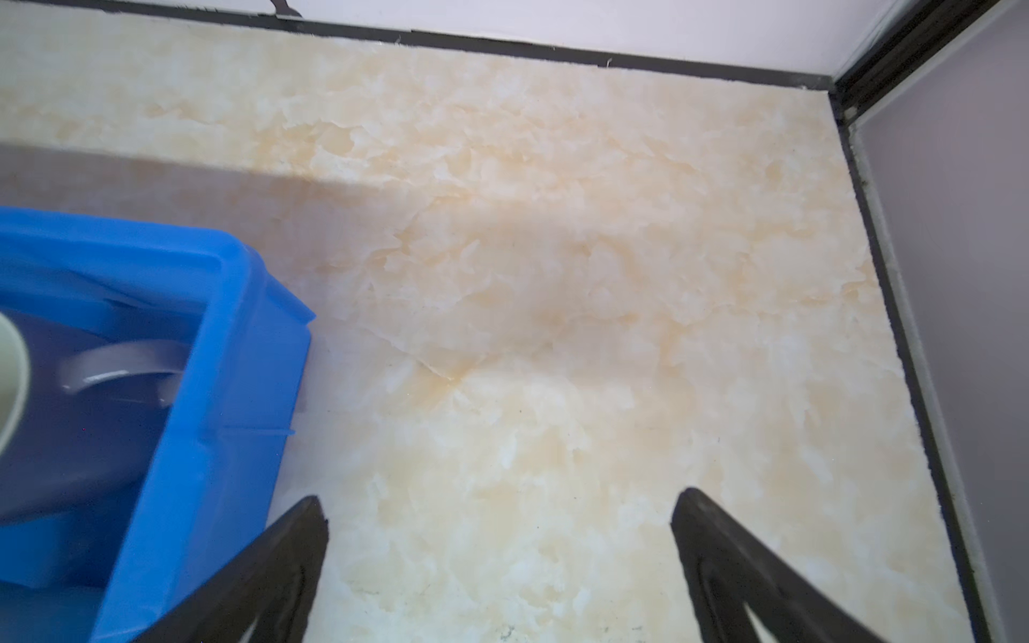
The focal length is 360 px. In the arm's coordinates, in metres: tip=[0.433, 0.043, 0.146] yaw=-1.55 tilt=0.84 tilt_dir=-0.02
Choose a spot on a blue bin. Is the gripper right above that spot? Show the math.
Blue bin: pixel (126, 279)
Going straight down, the gripper lands at: (486, 479)
Gap right in the image ≈ -0.187 m
Gap up in the image ≈ 0.093 m
Image right, in the arm's axes = (cos(yaw), sin(yaw)) = (cos(-1.55), sin(-1.55)) = (0.021, -1.000)
Image up, in the arm's axes = (-sin(yaw), cos(yaw)) = (1.000, 0.021)
Move = gap right × image right + gap up × image up = -0.187 × (0.021, -1.000) + 0.093 × (1.000, 0.021) = (0.089, 0.189) m
New position = tip + move = (0.433, 0.043) + (0.089, 0.189) = (0.522, 0.232) m
Distance to move = √(0.089² + 0.189²) = 0.209 m
Lined up (within 0.02 m)? 0.209 ≥ 0.02, so no
